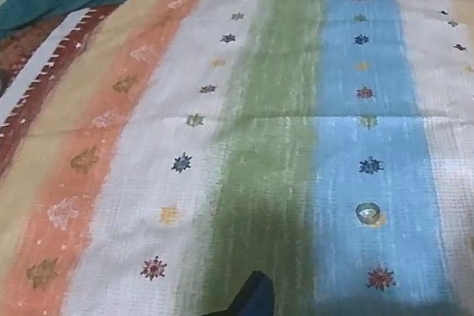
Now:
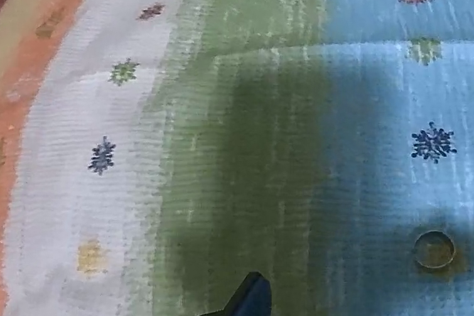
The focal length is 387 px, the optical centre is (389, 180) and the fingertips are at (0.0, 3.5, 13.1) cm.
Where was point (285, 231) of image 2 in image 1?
[292, 201]
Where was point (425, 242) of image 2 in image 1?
[365, 208]
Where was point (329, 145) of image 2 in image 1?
[317, 164]
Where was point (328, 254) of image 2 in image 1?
[314, 212]
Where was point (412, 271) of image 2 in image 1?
[357, 223]
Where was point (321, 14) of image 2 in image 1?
[313, 101]
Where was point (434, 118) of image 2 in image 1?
[372, 154]
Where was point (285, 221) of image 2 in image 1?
[292, 196]
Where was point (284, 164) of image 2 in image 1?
[292, 172]
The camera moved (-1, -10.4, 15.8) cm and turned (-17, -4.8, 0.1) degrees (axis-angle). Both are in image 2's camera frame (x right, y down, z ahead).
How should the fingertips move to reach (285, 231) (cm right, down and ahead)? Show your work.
In image 1: (292, 201)
Lens distortion: small
Corrected for the turn = (292, 201) rotated by (17, 4.8, -0.1) degrees = (324, 85)
Shift in y = 85 - 231 = -146 px
Pixels from centre = 85 - 180 = -95 px
Depth = (focal length * move down - pixels from centre * move ahead) / shift = (387 * (-10.4) - (-95) * 15.8) / (-146) = (-4024.8 - (-1501)) / (-146) = -2523.8 / (-146) = 17.3 cm
Right of the camera ≈ -4.8 cm
Down from the camera ≈ 2.4 cm
From the fingertips = (right, down, depth) - fingertips = (-4.8, 2.4, 17.3) - (0.0, 3.5, 13.1) = (-4.8, -1.1, 4.2) cm
Between the fingers? no
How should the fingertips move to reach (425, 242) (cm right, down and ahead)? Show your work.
In image 1: (365, 208)
Lens distortion: small
Corrected for the turn = (365, 208) rotated by (17, 4.8, -0.1) degrees = (397, 92)
Shift in y = 92 - 242 = -150 px
Pixels from centre = 92 - 180 = -88 px
Depth = (focal length * move down - pixels from centre * move ahead) / shift = (387 * (-10.4) - (-88) * 15.8) / (-150) = (-4024.8 - (-1390.4)) / (-150) = -2634.4 / (-150) = 17.6 cm
Right of the camera = (x - centre x) * depth / focal length = (425 - 389) * 17.6 / 387 = 1.6 cm
Down from the camera = (y - centre y) * depth / focal length = (242 - 180) * 17.6 / 387 = 2.8 cm
From the fingertips = (right, down, depth) - fingertips = (1.6, 2.8, 17.6) - (0.0, 3.5, 13.1) = (1.6, -0.7, 4.5) cm
Between the fingers? no
